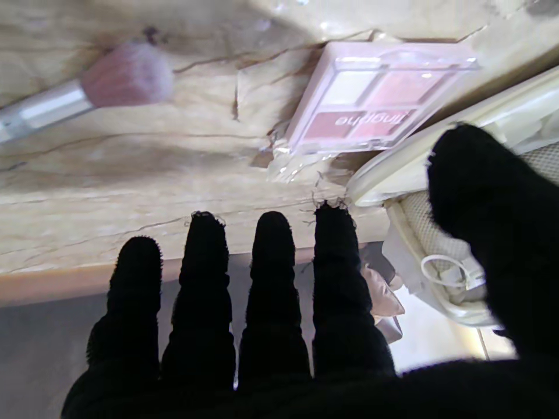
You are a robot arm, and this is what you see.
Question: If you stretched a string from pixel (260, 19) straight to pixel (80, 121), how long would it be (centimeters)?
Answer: Roughly 8.1 centimetres

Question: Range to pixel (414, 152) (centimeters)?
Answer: Roughly 18.5 centimetres

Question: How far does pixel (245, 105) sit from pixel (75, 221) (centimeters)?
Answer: Roughly 16.2 centimetres

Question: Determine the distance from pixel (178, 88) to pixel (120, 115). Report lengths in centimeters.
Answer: Roughly 2.8 centimetres

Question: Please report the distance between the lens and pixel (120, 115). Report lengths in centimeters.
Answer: Roughly 12.3 centimetres

